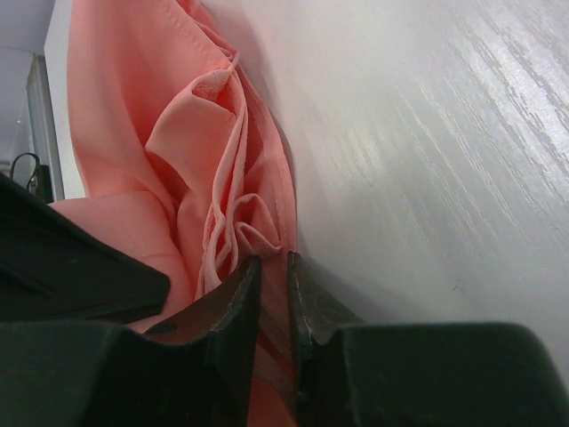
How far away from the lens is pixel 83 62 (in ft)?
0.523

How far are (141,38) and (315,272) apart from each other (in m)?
0.140

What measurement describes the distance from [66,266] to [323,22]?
0.402 feet

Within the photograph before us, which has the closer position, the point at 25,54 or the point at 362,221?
the point at 362,221

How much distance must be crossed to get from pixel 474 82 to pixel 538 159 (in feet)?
0.088

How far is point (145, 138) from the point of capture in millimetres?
173

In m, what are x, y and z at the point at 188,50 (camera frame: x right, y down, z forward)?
(-0.047, -0.079, 0.167)

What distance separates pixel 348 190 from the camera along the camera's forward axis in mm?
124

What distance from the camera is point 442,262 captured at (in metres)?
0.101

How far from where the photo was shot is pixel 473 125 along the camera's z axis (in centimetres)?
9.5

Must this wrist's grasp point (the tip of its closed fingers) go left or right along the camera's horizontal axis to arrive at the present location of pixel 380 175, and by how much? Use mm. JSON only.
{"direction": "right", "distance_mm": 36}

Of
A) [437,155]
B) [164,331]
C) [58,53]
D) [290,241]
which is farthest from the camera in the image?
[58,53]

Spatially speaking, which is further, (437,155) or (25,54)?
(25,54)

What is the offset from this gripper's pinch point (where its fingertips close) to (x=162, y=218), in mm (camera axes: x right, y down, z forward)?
(-52, -18, 14)

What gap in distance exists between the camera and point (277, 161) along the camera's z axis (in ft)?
0.471

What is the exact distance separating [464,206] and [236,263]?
85mm

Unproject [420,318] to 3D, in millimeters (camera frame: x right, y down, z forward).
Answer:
(41, 31, 106)

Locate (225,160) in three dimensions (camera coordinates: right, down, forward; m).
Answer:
(-0.024, -0.022, 0.141)

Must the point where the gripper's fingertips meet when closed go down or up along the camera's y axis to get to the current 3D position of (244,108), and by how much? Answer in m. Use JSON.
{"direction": "up", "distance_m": 0.064}

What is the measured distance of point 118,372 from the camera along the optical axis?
1.28 inches

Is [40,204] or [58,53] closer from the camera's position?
[40,204]

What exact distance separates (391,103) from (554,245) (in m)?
0.060

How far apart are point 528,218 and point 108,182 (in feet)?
0.565

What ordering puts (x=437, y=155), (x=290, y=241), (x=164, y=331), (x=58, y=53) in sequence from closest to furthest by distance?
(x=164, y=331) < (x=437, y=155) < (x=290, y=241) < (x=58, y=53)

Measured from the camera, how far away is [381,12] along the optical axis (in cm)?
11.4

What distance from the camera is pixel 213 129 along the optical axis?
152 mm

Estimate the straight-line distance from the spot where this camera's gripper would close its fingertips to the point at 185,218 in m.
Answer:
0.048
